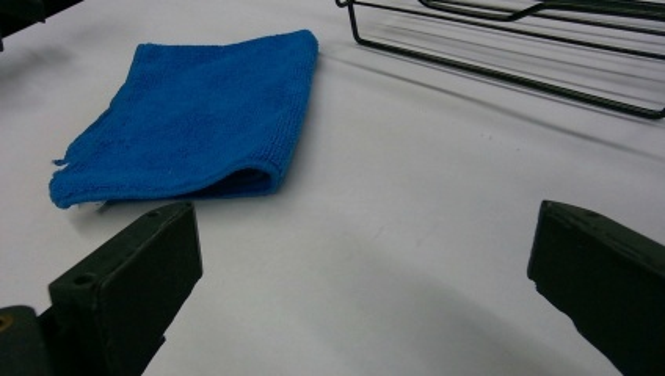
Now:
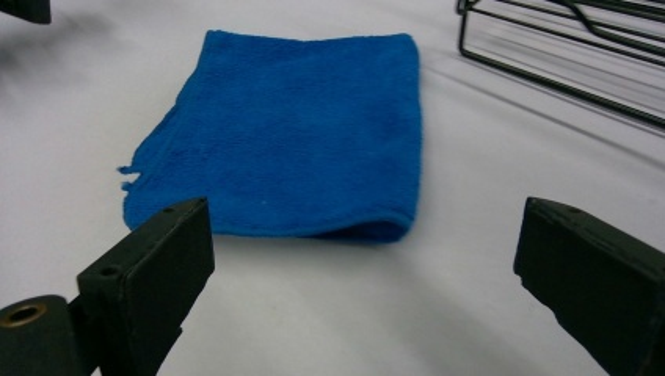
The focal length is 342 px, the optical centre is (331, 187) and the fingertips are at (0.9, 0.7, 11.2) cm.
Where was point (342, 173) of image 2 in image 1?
[235, 142]
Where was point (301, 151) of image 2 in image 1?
[207, 131]
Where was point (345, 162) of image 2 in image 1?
[239, 134]
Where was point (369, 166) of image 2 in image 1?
[257, 135]
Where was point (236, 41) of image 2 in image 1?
[163, 51]
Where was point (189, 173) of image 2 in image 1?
[112, 158]
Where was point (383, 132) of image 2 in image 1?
[273, 107]
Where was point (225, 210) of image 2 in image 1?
[134, 180]
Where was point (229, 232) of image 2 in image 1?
[134, 196]
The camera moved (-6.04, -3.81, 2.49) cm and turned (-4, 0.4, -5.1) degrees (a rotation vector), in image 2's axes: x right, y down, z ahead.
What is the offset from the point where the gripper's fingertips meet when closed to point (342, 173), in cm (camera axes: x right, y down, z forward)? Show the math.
In image 1: (235, 142)
Lens distortion: small
With the camera's turn undone = (235, 142) rotated by (4, -0.4, 5.1) degrees = (237, 109)
Shift in x = 237 − 342 = -105 px
Pixels from centre = 237 − 331 = -94 px
Depth = (focal length × move right − pixels from centre × move ahead) ÷ shift = (342 × (-6.04) − (-94) × 2.49) ÷ (-105) = (-2065.68 − (-234.06)) ÷ (-105) = -1831.62 ÷ (-105) = 17.4 cm
Right of the camera = (x − centre x) × depth ÷ focal length = (342 − 331) × 17.4 ÷ 342 = 0.6 cm
Down from the camera = (y − centre y) × depth ÷ focal length = (173 − 187) × 17.4 ÷ 342 = -0.7 cm
From the fingertips = (right, down, depth) − fingertips = (0.6, -0.7, 17.4) − (0.9, 0.7, 11.2) = (-0.3, -1.4, 6.2) cm
If I closed now, would that point be between the fingertips? no
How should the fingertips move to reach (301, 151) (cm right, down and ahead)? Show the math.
In image 1: (207, 131)
Lens distortion: small
With the camera's turn undone = (207, 131) rotated by (4, -0.4, 5.1) degrees = (209, 95)
Shift in x = 209 − 301 = -92 px
Pixels from centre = 209 − 331 = -122 px
Depth = (focal length × move right − pixels from centre × move ahead) ÷ shift = (342 × (-6.04) − (-122) × 2.49) ÷ (-92) = (-2065.68 − (-303.78)) ÷ (-92) = -1761.9 ÷ (-92) = 19.2 cm
Right of the camera = (x − centre x) × depth ÷ focal length = (301 − 331) × 19.2 ÷ 342 = -1.7 cm
Down from the camera = (y − centre y) × depth ÷ focal length = (151 − 187) × 19.2 ÷ 342 = -2.0 cm
From the fingertips = (right, down, depth) − fingertips = (-1.7, -2.0, 19.2) − (0.9, 0.7, 11.2) = (-2.6, -2.7, 8.0) cm
If I closed now, would that point be between the fingertips? no
